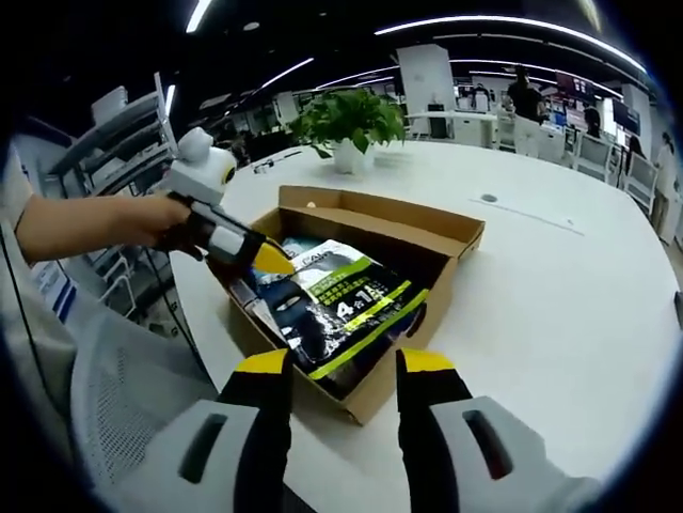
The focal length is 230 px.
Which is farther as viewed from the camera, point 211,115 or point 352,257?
point 211,115

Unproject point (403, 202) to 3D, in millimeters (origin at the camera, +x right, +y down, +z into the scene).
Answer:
(105, -86, 373)

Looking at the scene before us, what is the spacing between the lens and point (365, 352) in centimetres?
16.0

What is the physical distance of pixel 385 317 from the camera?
0.174 m

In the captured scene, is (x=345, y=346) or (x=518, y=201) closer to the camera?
(x=345, y=346)

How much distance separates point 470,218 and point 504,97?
19.747 ft

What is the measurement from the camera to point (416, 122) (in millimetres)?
3927

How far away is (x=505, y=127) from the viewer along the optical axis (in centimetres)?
191.8

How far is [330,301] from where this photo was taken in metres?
0.202

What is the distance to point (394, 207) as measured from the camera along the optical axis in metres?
0.386

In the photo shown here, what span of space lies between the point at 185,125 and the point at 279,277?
22.495 ft

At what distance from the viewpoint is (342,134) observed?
607 millimetres

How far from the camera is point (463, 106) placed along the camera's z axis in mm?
3922

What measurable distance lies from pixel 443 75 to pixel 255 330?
6034 mm

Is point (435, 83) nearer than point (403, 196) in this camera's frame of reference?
No

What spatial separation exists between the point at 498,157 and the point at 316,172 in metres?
0.732

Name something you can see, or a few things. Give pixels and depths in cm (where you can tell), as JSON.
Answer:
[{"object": "white table", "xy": [555, 290]}, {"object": "open shoe box", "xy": [363, 278], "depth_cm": 21.8}]

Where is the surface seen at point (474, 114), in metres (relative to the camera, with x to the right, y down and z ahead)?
(1.891, -1.980, 2.382)
